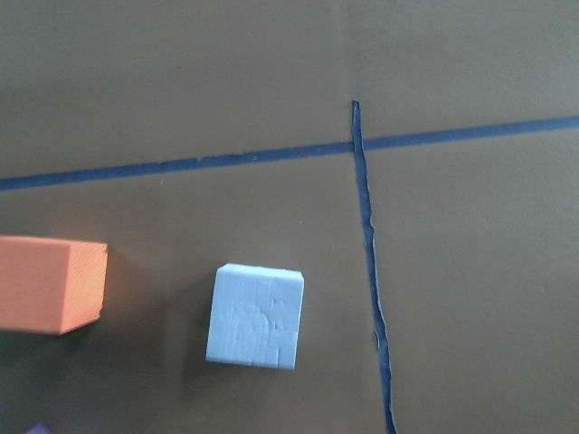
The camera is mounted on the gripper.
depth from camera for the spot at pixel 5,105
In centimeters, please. 37.3 cm
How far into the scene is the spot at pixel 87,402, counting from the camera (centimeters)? 36.4 cm
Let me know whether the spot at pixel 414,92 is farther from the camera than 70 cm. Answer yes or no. no
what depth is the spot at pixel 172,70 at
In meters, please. 0.375 m
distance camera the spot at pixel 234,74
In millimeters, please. 375 mm
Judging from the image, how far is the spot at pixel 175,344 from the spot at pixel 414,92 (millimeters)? 308 mm
